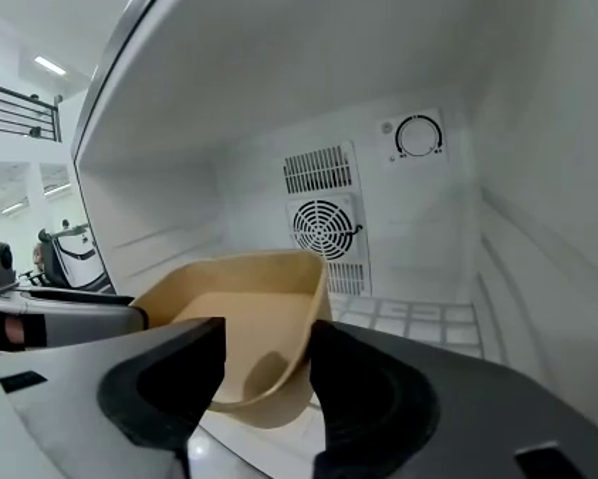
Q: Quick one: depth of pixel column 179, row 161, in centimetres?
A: 26.4 cm
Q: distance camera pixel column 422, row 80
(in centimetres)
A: 14.9 cm
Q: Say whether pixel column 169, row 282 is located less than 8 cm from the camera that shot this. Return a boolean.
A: false
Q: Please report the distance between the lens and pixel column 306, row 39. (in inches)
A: 3.1 in
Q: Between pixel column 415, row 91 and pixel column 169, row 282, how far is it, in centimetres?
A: 28.4 cm
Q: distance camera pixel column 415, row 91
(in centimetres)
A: 16.8 cm
